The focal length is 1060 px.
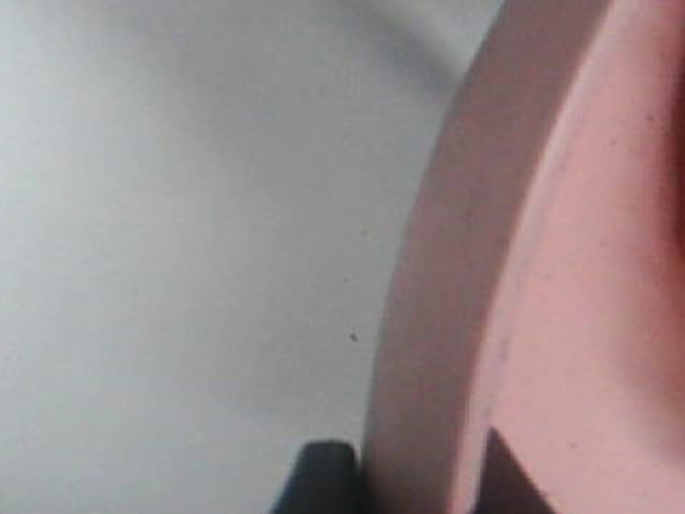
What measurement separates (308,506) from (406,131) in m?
0.203

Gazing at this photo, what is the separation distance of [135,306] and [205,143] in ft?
0.129

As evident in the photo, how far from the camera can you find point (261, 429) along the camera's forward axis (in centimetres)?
27.5

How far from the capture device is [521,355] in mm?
127

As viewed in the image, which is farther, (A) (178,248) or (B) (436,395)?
(A) (178,248)

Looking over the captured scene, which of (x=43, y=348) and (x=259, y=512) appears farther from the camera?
(x=259, y=512)

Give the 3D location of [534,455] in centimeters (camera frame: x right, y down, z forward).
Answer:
(2.3, 2.4, 13.0)

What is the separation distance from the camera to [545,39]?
9.5 centimetres

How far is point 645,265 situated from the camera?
142 mm

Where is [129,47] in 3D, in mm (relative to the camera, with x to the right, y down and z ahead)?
(-44, -43, 222)

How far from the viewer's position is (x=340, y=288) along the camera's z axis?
0.286 metres

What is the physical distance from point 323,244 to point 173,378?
2.12 inches

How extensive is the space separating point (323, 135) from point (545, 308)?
14.7 centimetres

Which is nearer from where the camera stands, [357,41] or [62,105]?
[62,105]

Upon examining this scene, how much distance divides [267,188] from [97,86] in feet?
0.178

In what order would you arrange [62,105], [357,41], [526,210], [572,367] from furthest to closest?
[357,41], [62,105], [572,367], [526,210]

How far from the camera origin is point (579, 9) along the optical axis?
9.2 centimetres

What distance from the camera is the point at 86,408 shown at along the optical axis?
0.234m

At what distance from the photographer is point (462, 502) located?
9.0 cm

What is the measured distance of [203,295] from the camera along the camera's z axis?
0.251 m

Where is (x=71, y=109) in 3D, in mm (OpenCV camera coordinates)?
(-54, -29, 215)

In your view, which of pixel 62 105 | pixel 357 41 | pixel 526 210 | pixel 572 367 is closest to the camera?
pixel 526 210

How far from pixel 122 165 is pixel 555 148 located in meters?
0.155
